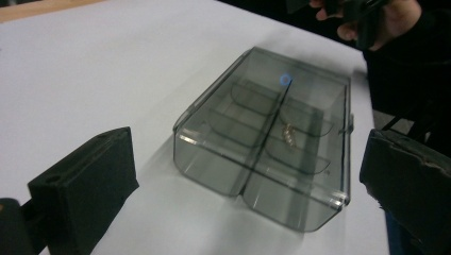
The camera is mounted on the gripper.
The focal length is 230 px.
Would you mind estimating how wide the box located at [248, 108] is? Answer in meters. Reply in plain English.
The box located at [248, 108] is approximately 0.130 m in width.
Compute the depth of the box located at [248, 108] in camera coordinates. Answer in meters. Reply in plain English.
The distance from the camera to the box located at [248, 108] is 0.274 m.
